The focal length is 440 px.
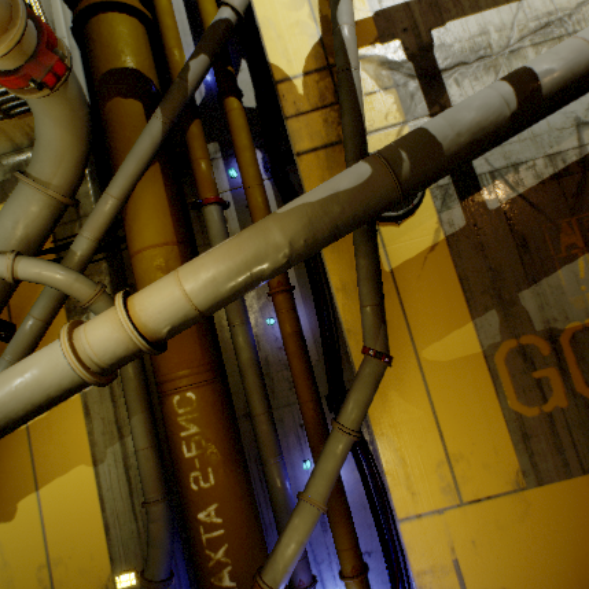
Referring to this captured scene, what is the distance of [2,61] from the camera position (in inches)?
137

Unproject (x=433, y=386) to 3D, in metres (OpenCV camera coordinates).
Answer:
(1.45, 0.94, 4.52)

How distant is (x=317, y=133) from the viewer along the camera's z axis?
4.99m

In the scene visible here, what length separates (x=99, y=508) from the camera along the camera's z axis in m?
4.83

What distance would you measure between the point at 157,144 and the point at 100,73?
1233 mm

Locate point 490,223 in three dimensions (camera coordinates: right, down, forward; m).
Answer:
(2.13, -0.78, 4.62)

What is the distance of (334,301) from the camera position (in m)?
4.75

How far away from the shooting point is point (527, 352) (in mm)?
4430

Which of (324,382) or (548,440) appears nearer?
(548,440)

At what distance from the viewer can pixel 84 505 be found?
4.85m

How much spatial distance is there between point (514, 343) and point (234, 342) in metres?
2.97

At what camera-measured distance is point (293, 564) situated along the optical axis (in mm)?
3959

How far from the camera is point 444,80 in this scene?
191 inches

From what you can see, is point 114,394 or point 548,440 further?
point 114,394

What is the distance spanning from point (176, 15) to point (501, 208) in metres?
4.94

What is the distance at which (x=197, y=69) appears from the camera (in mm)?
4847

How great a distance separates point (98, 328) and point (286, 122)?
3039 millimetres

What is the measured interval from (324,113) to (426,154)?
187cm

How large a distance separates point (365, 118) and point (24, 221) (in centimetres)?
378

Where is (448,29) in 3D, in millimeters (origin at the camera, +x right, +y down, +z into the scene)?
(1794, -3084, 4926)

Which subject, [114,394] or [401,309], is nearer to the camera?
[401,309]
